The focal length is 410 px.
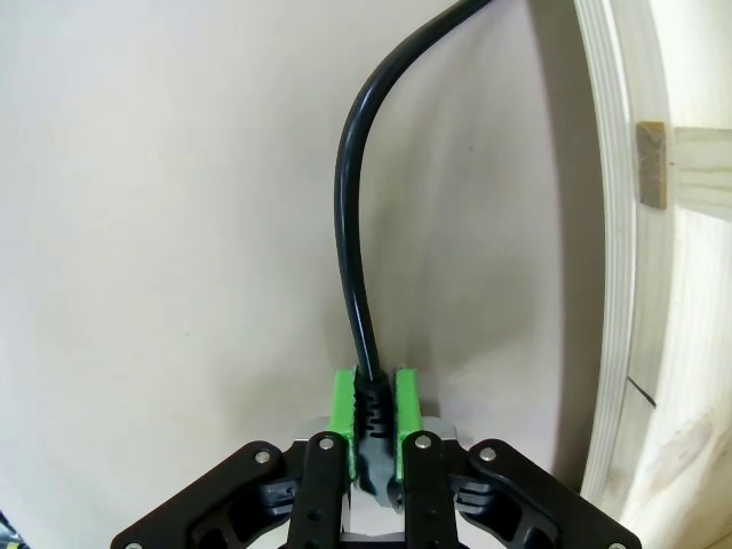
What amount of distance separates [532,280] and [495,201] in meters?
0.034

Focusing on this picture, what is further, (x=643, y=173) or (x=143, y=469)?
(x=143, y=469)

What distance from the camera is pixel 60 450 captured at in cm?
17.8

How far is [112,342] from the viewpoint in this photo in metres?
0.157

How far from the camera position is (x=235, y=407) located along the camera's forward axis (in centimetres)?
16.6

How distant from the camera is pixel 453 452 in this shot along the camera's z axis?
0.103m

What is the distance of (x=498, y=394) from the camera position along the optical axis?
166mm

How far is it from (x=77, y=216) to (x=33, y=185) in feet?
0.098

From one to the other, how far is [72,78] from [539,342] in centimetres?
21.9

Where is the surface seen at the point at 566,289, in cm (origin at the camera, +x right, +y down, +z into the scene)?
(7.9, 0.3, 15.1)

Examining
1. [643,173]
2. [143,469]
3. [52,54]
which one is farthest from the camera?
[143,469]

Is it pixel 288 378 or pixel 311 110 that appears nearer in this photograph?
pixel 311 110

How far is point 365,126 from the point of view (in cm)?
11.1

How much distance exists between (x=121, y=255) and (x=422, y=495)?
139 millimetres

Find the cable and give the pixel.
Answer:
[345,206]

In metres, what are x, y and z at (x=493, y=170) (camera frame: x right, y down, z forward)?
(0.044, -0.039, 0.137)

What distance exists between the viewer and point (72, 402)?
0.167 meters

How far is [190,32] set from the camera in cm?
12.0
